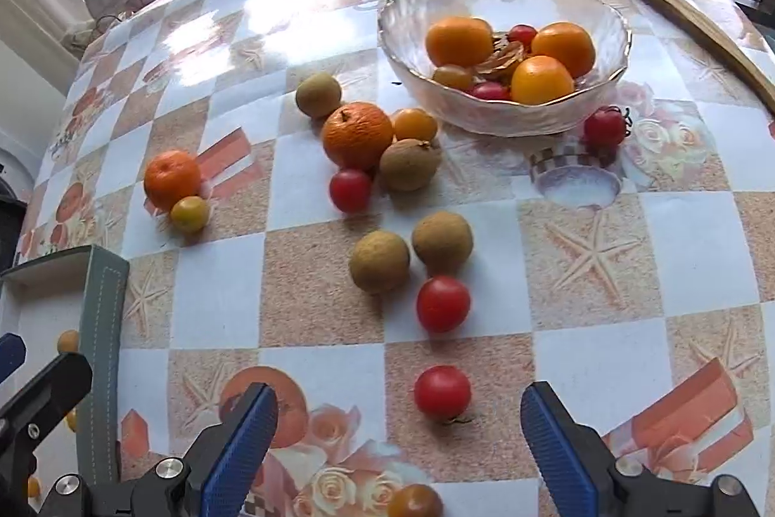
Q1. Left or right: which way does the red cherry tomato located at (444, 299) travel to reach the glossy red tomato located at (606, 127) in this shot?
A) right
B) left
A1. A

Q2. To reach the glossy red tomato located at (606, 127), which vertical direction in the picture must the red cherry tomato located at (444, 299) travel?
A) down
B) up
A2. B

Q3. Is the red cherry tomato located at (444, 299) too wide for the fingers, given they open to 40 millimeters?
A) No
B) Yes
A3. A

